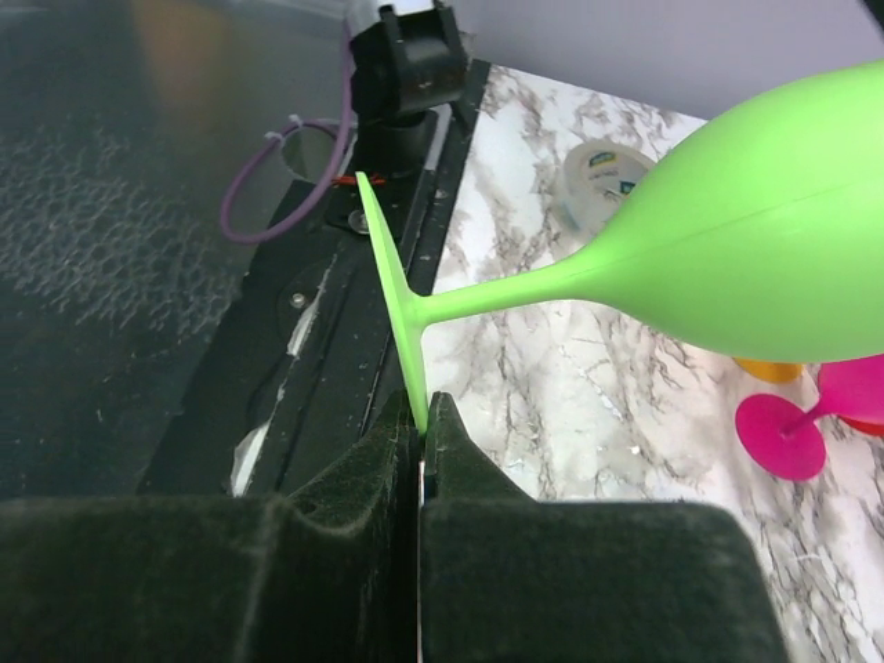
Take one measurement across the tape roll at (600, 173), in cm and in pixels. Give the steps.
Physical size ≈ 10.2 cm
Opposite edges: (560, 223), (622, 145)
Size in pixels = √((622 − 560)² + (223 − 145)²) = 100 px
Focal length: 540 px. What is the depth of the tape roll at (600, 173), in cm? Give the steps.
Distance = focal length × physical size ÷ size in pixels = 540 × 10.2 ÷ 100 = 55.1 cm
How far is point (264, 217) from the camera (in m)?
0.47
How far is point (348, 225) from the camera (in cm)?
47.6
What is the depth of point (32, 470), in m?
0.33
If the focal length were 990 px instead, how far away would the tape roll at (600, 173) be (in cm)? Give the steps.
Distance = focal length × physical size ÷ size in pixels = 990 × 10.2 ÷ 100 = 101.0 cm
